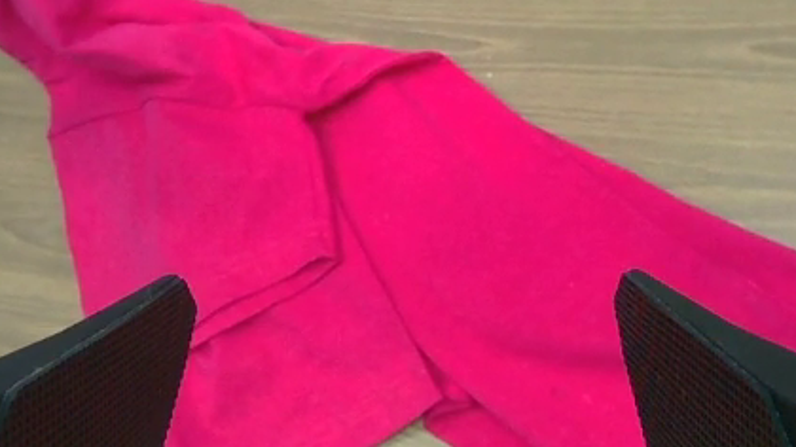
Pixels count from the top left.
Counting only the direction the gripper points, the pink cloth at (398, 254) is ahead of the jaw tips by 15 cm.
